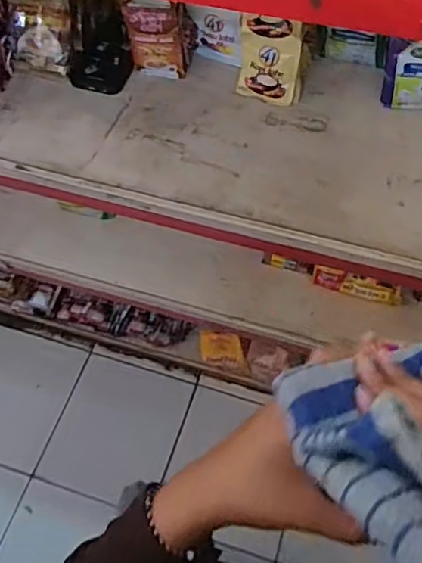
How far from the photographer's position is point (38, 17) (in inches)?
30.73

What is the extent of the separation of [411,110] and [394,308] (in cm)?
41.1

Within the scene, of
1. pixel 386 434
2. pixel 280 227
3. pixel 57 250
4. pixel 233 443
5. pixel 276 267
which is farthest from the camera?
pixel 57 250

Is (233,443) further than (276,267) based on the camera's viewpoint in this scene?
No

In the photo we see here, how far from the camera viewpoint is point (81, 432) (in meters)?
1.699

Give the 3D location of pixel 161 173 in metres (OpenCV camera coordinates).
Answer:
(-0.062, -0.141, 0.726)

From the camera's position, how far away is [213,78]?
2.578ft

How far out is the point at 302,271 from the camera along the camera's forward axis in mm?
1054

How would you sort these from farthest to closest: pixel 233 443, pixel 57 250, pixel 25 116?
1. pixel 57 250
2. pixel 25 116
3. pixel 233 443

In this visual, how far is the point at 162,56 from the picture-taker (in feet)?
2.541

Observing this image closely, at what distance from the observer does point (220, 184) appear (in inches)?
28.40

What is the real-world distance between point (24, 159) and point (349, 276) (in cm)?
58.0

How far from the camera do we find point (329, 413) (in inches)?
12.91

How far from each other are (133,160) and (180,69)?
0.533 feet

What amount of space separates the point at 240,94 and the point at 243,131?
6.0 centimetres

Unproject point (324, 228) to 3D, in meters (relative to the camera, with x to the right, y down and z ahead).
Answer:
(0.140, -0.065, 0.678)

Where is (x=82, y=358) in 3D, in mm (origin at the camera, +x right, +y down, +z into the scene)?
(-337, 189, 1669)

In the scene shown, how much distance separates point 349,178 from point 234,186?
15.0 cm

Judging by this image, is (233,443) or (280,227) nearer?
(233,443)

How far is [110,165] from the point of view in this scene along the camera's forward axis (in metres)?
0.757

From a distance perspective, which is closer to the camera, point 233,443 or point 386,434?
point 386,434

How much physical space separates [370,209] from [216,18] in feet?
1.161

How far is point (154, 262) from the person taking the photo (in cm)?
114.7
